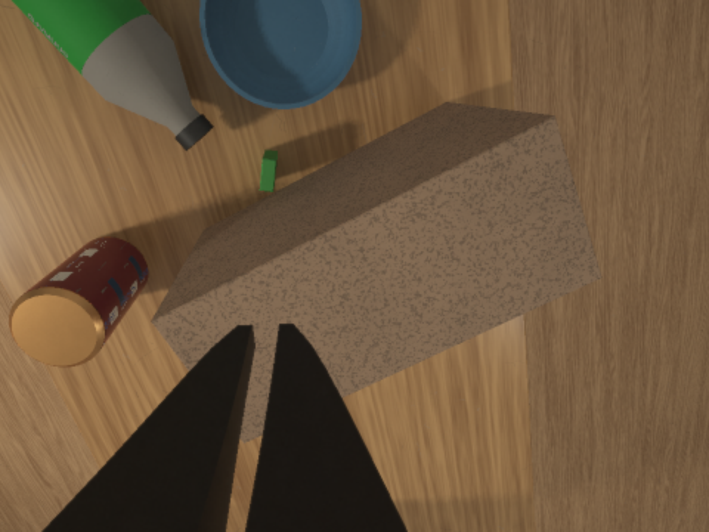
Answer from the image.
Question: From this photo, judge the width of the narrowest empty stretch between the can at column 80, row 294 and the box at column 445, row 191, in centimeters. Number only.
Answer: 6

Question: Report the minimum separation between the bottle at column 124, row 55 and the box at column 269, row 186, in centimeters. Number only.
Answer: 4

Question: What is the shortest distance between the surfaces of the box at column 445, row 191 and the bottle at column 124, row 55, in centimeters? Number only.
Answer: 7

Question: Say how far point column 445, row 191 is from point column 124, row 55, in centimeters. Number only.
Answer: 24

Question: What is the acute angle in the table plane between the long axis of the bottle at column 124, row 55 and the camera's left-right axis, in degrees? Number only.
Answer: 53

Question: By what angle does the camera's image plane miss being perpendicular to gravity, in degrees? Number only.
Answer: 23

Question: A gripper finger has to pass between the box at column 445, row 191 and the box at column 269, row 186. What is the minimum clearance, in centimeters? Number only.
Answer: 1

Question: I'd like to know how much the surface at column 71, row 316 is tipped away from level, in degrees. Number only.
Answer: 0

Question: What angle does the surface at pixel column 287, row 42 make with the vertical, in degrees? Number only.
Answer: 90

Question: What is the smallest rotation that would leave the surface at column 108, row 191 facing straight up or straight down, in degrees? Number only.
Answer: 0

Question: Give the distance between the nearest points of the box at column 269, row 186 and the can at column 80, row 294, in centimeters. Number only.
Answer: 14

